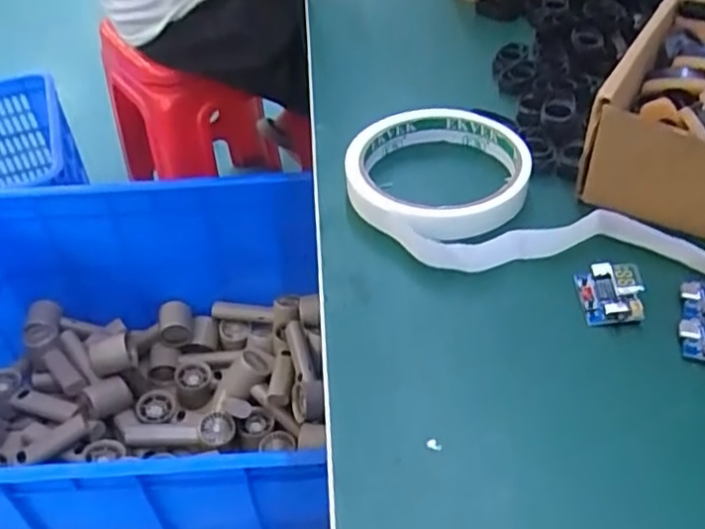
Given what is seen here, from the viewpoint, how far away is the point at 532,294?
0.955 ft

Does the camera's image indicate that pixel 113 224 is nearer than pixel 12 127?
Yes

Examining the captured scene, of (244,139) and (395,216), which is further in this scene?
(244,139)

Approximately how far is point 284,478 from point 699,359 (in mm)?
499

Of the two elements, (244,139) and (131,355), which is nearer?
(131,355)

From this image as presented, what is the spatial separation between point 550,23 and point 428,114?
14.4 centimetres

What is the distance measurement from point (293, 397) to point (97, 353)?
0.983 feet

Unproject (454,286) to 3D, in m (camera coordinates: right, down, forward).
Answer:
(0.046, 0.010, 0.299)

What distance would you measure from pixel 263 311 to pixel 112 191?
30.3 centimetres

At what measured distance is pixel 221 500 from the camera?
0.71 m

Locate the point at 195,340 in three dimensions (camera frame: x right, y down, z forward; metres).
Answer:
(-0.256, 0.123, 1.092)

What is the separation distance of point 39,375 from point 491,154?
870mm

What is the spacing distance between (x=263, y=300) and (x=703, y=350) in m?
0.91

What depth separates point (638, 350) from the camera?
26.7 centimetres

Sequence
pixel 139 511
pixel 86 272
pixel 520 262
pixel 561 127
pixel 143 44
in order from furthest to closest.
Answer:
pixel 86 272 → pixel 143 44 → pixel 139 511 → pixel 561 127 → pixel 520 262

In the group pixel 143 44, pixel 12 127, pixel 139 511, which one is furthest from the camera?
pixel 12 127

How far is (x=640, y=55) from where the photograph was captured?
324 mm

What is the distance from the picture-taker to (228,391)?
3.283 ft

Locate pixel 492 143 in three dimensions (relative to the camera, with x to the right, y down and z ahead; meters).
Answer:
(0.075, -0.065, 0.360)

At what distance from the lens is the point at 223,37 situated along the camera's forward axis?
3.054ft

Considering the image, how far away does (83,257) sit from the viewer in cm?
104.5

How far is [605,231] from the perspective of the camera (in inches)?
12.02

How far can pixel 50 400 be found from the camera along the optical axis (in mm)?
963
